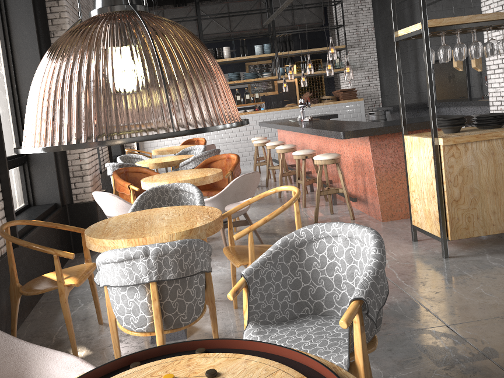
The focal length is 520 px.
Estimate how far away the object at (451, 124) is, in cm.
467.0
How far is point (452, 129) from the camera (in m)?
4.638
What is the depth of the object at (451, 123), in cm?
466.9
